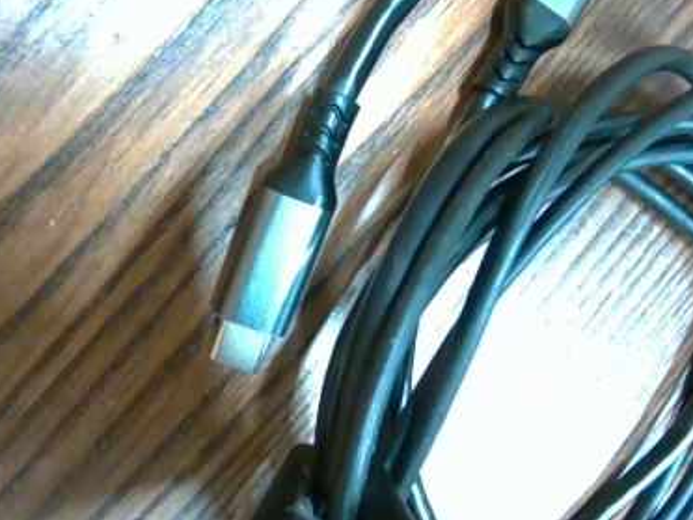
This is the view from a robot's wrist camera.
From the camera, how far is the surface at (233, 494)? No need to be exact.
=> The depth is 4 inches.
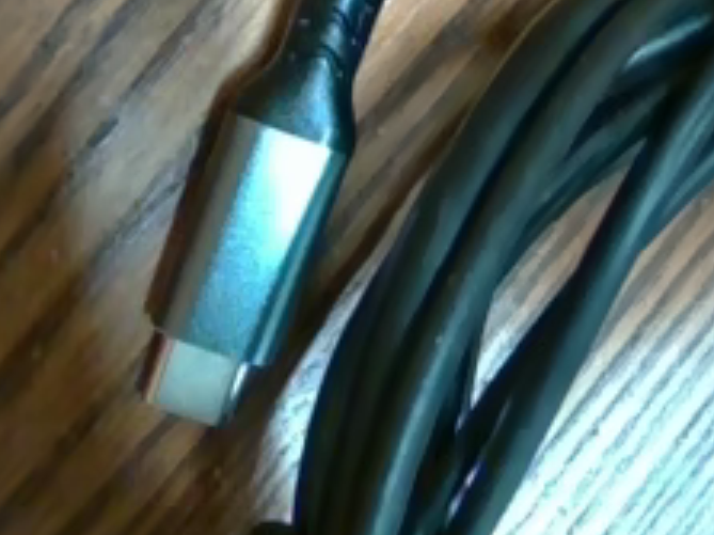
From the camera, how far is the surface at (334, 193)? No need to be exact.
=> The depth is 4 inches.
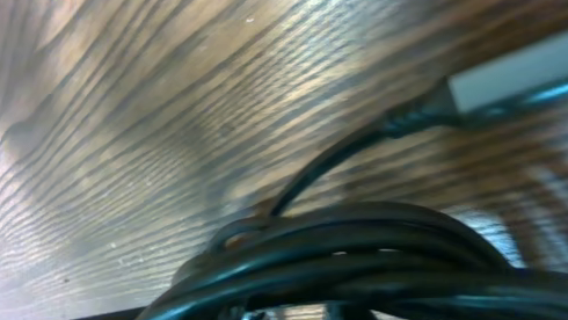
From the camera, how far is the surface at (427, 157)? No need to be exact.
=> The depth is 3 inches.
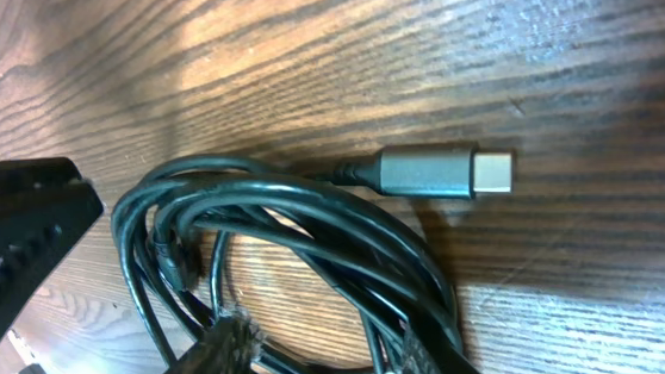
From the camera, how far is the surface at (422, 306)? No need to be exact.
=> The depth is 4 inches.
